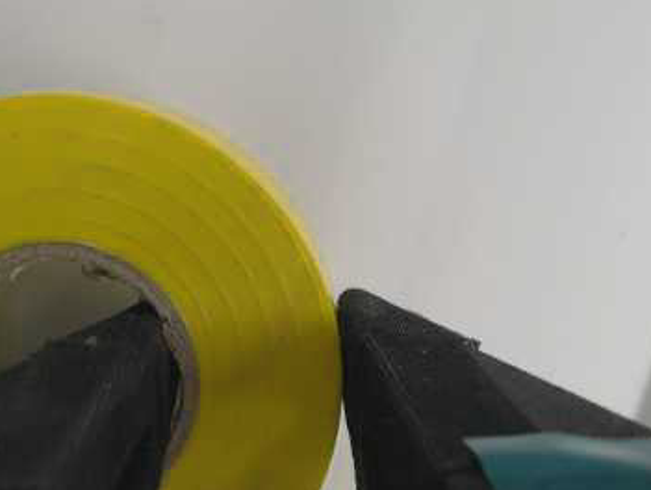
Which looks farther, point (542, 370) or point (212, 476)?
point (542, 370)

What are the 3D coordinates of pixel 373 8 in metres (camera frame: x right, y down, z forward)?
(0.007, -0.037, 0.186)

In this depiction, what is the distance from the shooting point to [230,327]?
141 mm

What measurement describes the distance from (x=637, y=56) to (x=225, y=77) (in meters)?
0.06

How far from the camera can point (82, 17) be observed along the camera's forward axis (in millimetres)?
182

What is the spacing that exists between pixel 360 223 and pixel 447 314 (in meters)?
0.02

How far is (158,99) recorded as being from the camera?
0.600 feet

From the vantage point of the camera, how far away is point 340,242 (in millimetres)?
185

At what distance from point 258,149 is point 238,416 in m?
0.05

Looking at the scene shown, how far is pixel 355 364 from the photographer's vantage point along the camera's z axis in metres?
0.14

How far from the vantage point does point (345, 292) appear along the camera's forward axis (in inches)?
6.67

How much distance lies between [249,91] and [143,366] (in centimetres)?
6.1

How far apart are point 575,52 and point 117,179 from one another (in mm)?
85

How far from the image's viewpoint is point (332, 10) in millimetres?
185

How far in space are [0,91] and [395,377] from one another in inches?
3.47

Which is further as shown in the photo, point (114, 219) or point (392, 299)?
point (392, 299)

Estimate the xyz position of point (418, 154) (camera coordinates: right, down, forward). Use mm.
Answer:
(14, -14, 186)

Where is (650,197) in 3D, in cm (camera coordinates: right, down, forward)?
(5.1, -0.7, 18.8)

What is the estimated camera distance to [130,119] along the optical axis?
0.13 metres

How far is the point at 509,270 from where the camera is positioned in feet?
0.61
